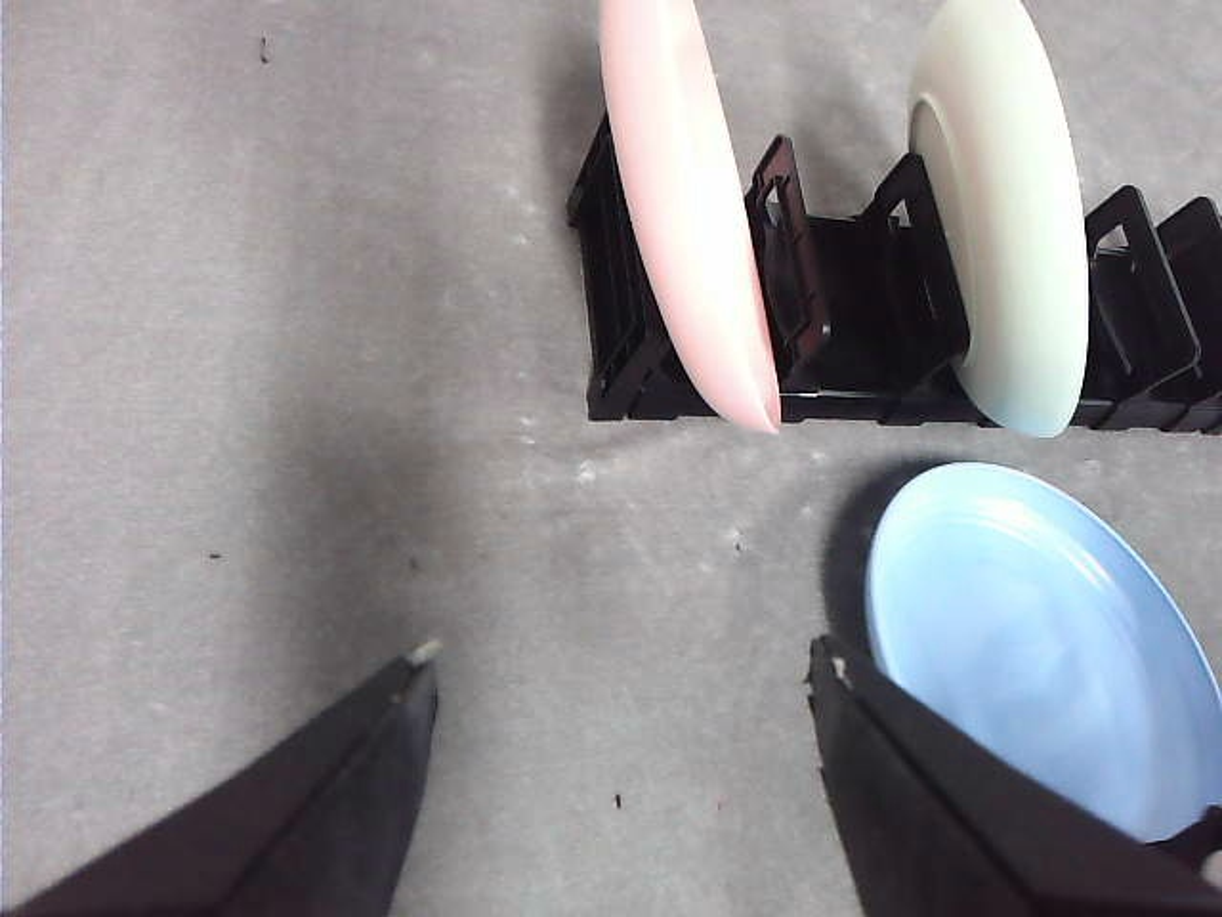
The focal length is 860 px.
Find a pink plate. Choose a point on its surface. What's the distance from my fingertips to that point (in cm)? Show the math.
Where the fingertips would meet: pixel (632, 668), depth ~ 12.3 cm
Pink plate: pixel (688, 213), depth ~ 28.8 cm
Forward = object depth - fingertip depth = 28.8 - 12.3 = 16.5 cm
Right of the fingertips ~ 2.0 cm
Down from the fingertips ~ -11.1 cm
Distance = sqrt(forward**2 + right**2 + down**2) = sqrt(16.5**2 + 2.0**2 + (-11.1)**2) = 20.0 cm
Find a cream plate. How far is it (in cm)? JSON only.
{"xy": [1003, 213], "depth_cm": 31.6}
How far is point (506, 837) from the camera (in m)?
0.323
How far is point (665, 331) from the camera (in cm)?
33.3
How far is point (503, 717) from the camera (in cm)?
33.9
